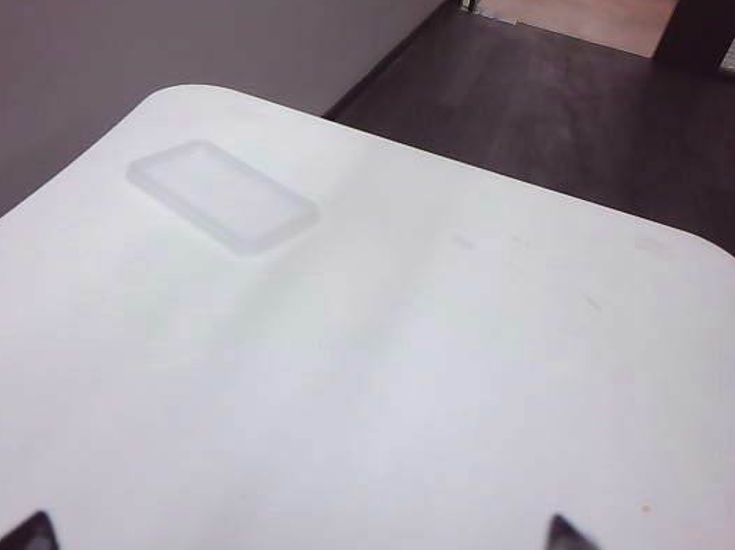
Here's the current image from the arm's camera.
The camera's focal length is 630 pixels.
Please identify which of point <610, 232> and point <195, 238> is nearest the camera. Point <195, 238>.
Point <724, 364> and point <598, 388>: distance? 8.7 cm.
Figure out whether point <598, 388> or point <314, 134> is nearer the camera. Point <598, 388>.
Work out how far point <314, 134> is from point <610, 232>. 23.2 cm.
